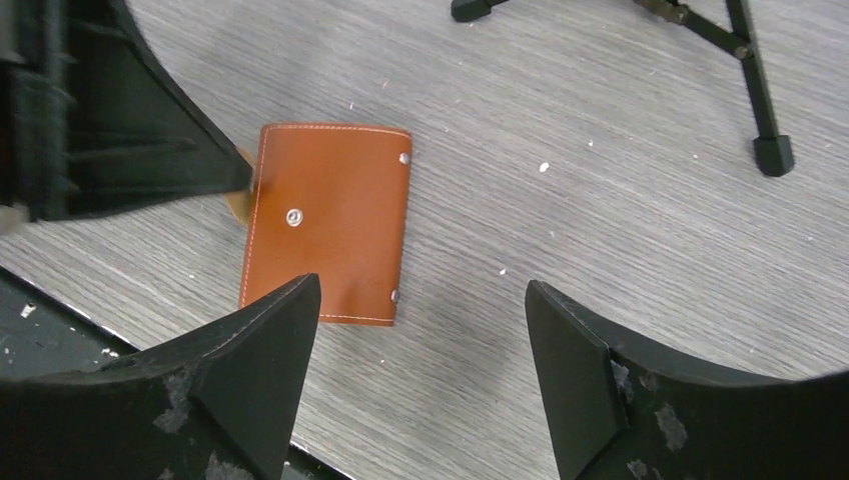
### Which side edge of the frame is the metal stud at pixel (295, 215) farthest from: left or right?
Right.

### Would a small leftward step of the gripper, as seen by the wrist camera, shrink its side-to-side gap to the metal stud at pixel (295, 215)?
Yes.

